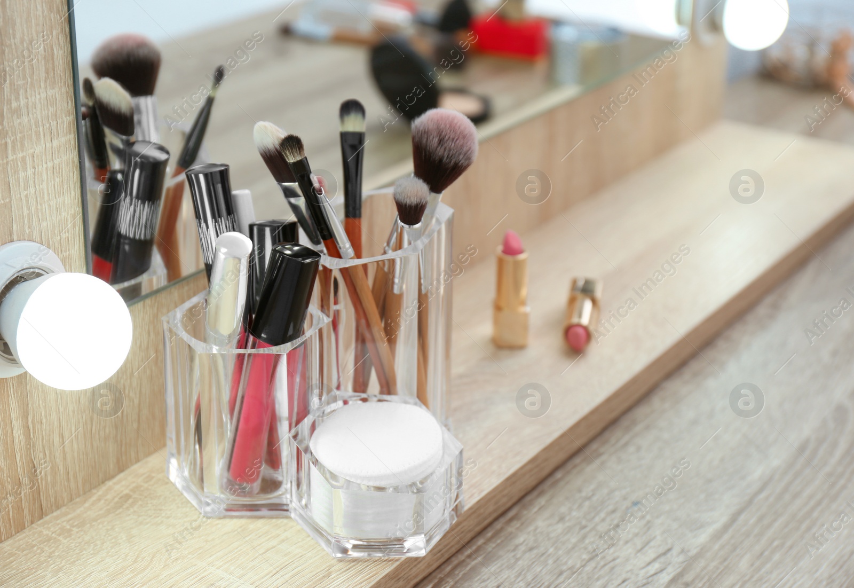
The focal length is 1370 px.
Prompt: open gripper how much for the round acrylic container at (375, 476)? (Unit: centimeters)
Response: 8cm.

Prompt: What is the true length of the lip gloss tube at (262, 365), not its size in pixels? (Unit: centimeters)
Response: 11cm.

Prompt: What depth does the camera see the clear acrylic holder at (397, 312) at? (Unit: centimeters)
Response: 63cm.

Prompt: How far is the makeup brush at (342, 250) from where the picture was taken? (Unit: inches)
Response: 24in.

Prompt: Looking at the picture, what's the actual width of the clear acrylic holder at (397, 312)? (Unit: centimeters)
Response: 6cm.

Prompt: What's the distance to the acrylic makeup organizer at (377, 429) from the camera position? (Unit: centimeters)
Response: 61cm.

